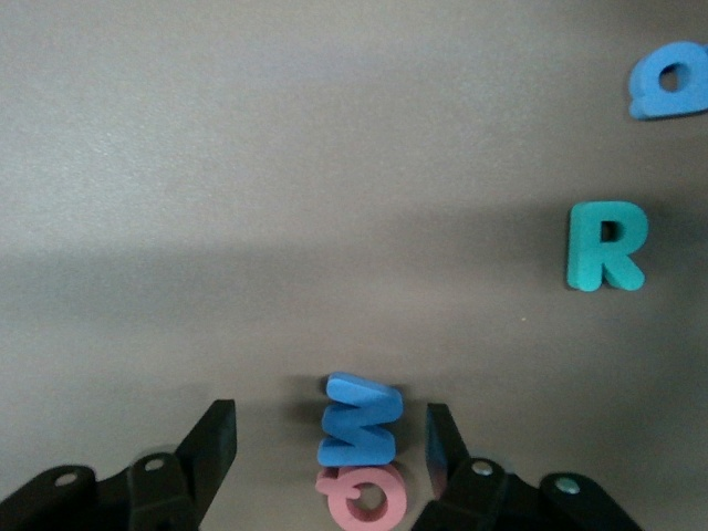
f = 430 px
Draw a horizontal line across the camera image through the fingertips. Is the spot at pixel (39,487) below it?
yes
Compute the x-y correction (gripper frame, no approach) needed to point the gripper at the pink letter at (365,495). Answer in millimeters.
14 millimeters to the right, then 37 millimeters down
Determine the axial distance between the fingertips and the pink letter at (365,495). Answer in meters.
0.018 meters
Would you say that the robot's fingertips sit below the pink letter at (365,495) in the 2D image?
no
